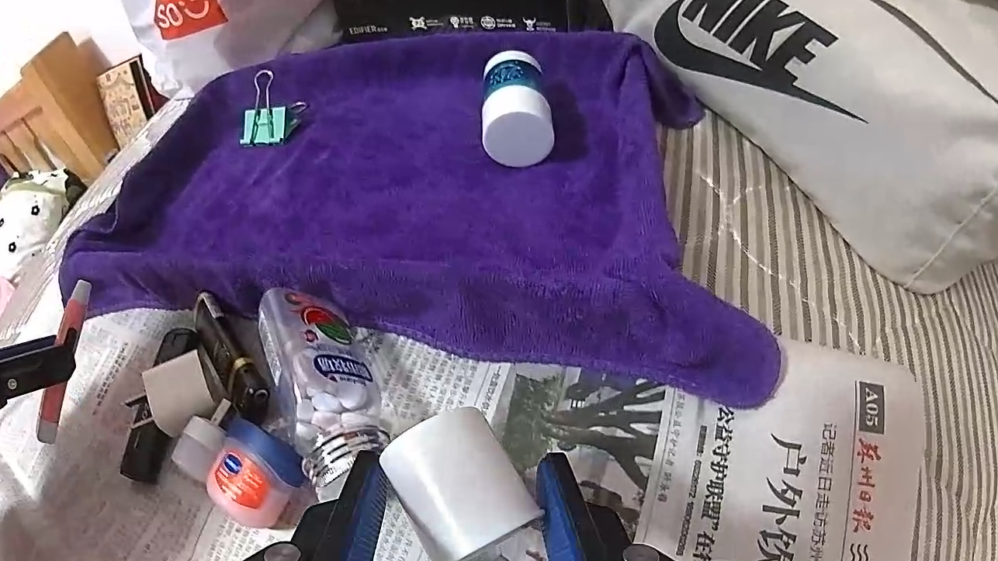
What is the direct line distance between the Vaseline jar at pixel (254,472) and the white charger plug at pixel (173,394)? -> Estimated: 53 mm.
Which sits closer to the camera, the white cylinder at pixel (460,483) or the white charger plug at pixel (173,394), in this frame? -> It looks like the white cylinder is nearer.
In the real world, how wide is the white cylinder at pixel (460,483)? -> Just about 27 mm.
